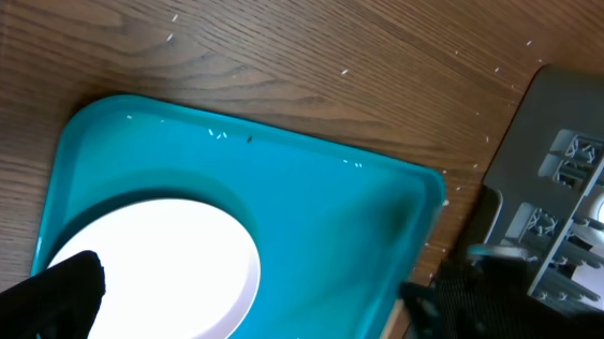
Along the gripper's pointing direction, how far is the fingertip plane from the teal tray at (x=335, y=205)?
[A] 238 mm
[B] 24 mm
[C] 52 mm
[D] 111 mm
A
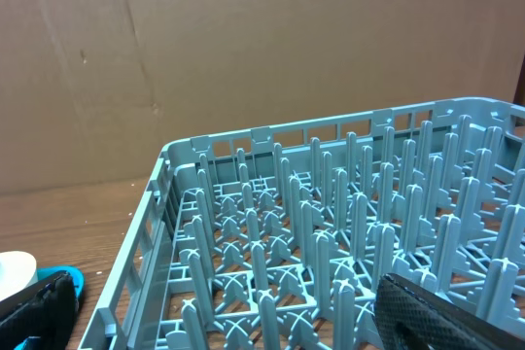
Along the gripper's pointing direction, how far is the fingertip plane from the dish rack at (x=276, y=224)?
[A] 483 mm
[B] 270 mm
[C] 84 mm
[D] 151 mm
B
